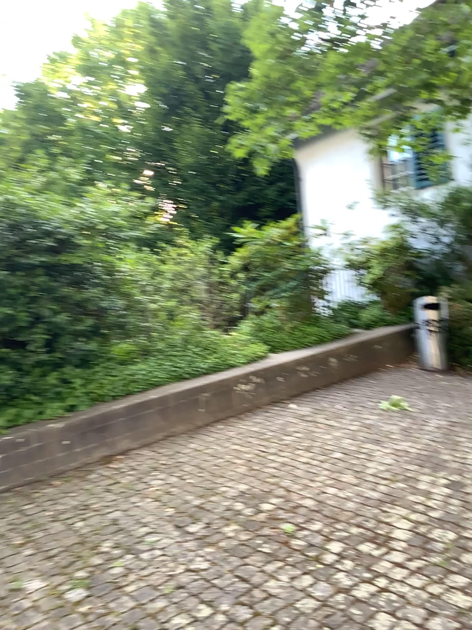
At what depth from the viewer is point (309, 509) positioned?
285cm

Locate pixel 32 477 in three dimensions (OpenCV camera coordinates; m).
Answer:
(-1.43, 1.19, 3.68)

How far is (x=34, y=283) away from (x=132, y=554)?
236cm

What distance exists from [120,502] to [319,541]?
4.24ft

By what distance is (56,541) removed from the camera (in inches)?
108

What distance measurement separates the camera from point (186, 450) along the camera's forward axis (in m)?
4.04

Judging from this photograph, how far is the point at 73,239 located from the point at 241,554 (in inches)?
112

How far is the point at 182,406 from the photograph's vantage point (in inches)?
195

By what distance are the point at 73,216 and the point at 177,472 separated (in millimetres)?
2145

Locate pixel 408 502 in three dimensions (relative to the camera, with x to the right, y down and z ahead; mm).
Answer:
(936, 1047, 2824)

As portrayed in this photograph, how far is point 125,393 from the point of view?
480 cm

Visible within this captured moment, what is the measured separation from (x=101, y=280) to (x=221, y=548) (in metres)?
2.84

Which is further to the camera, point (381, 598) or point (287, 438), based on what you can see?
point (287, 438)

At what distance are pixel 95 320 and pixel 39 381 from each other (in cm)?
75

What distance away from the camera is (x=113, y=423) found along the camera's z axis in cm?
449

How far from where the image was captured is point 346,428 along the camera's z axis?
4.23 metres

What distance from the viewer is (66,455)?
3996mm

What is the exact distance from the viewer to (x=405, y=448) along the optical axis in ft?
12.0

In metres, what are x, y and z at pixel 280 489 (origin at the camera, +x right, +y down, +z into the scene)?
(0.27, 1.09, 3.15)
